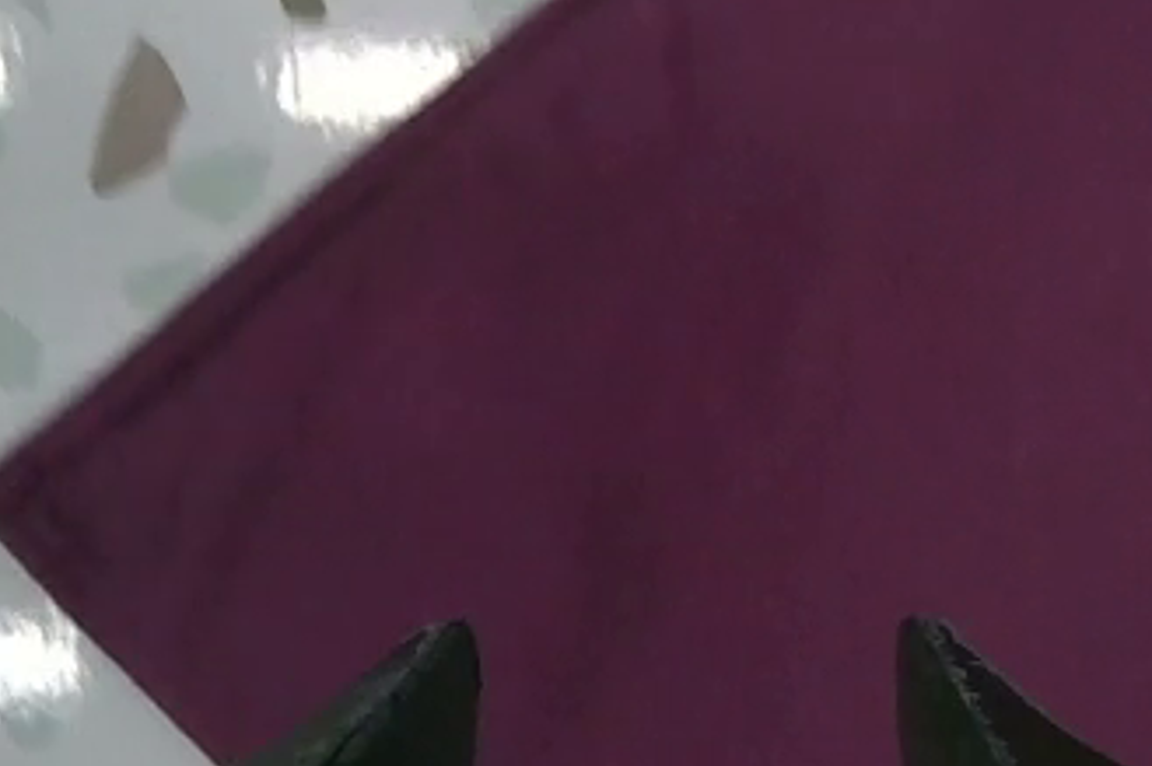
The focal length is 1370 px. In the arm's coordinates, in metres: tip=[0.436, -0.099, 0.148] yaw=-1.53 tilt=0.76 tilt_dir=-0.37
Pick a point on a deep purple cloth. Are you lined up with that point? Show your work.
Deep purple cloth: at (877, 260)
Going straight down, the gripper lands at: (481, 440)
Gap right in the picture ≈ 0.085 m
Gap up in the picture ≈ 0.034 m
Picture right, in the arm's axes = (cos(yaw), sin(yaw)) = (cos(-1.53), sin(-1.53)) = (0.041, -0.999)
Picture up, in the arm's axes = (-sin(yaw), cos(yaw)) = (0.999, 0.041)
Move = gap right * picture right + gap up * picture up = 0.085 * (0.041, -0.999) + 0.034 * (0.999, 0.041) = (0.037, -0.084) m
Target = tip + move = (0.436, -0.099) + (0.037, -0.084) = (0.473, -0.183) m
Length of the move = sqrt(0.037^2 + (-0.084)^2) = 0.092 m
Lined up (within 0.02 m)? 0.092 >= 0.02, so no
